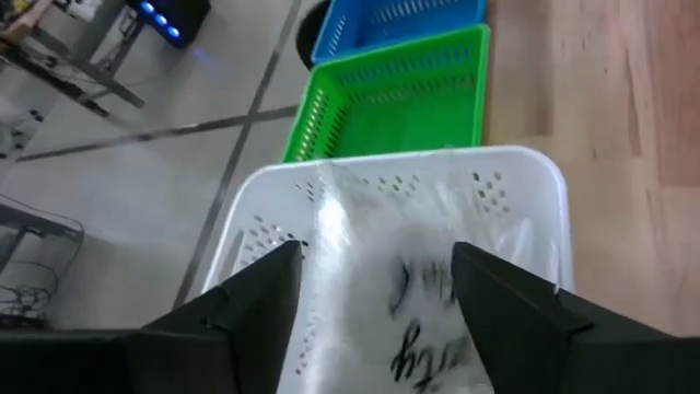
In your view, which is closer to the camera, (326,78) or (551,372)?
(551,372)

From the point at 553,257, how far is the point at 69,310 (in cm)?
261.6

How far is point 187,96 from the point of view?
2.58 meters

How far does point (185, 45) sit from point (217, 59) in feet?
2.21

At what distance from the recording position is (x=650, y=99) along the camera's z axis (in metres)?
0.22

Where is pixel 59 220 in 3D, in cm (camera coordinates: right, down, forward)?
(-214.8, 15.0, 257.2)

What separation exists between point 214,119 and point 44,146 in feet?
9.11

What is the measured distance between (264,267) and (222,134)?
2172 mm

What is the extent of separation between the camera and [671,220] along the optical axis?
190 mm

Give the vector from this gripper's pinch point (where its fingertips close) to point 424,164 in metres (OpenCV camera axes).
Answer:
(0.029, -0.038, 0.079)

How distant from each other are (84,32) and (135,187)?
57.04 inches

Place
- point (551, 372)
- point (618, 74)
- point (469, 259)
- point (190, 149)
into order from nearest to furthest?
point (551, 372) → point (469, 259) → point (618, 74) → point (190, 149)

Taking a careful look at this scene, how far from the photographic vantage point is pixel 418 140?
296 mm

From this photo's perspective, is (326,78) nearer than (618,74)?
No

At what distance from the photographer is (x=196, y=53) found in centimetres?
287.2

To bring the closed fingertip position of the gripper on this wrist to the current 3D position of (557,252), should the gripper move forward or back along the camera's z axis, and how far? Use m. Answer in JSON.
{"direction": "forward", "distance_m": 0.025}

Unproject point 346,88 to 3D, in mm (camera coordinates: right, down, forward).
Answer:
(-6, -105, 332)

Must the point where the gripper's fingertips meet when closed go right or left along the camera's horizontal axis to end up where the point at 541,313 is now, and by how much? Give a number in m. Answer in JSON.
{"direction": "right", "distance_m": 0.025}

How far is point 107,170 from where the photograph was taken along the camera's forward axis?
2.68 m

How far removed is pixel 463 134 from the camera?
0.911ft

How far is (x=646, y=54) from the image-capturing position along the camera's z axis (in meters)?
0.24

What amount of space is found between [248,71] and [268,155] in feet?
2.77

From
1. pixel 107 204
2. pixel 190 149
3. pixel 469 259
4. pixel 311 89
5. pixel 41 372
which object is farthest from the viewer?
pixel 107 204

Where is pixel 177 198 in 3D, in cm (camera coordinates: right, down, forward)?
(-99.1, -0.9, 200.5)

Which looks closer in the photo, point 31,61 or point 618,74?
point 618,74

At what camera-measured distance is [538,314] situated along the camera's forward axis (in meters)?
0.07

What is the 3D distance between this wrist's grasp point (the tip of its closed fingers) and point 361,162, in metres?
0.10
